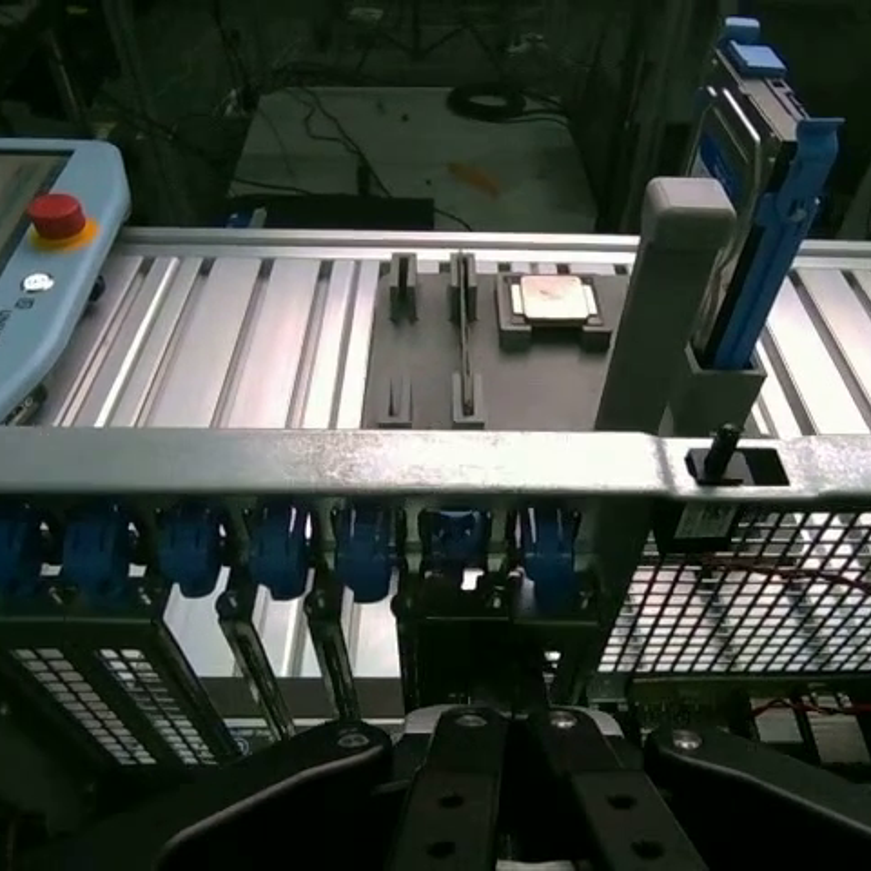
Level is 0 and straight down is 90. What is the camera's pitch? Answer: ~47 deg
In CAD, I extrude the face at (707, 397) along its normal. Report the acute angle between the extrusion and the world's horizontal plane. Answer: ~4 deg
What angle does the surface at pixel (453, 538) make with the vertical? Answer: ~30 deg
